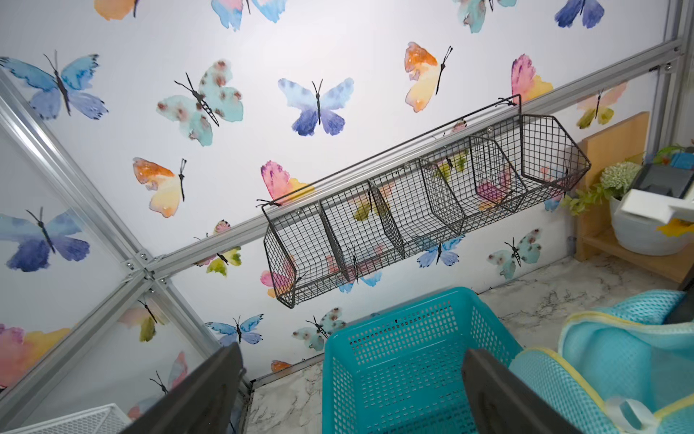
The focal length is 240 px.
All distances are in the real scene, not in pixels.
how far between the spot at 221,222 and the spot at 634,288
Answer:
Between the spot at 221,222 and the spot at 634,288, the distance is 893 mm.
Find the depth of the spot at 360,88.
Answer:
In camera coordinates, the spot at 360,88 has a depth of 475 mm.
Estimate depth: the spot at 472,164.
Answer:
The spot at 472,164 appears at a camera distance of 549 mm.
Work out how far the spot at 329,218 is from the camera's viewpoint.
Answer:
The camera is separated from the spot at 329,218 by 549 mm.
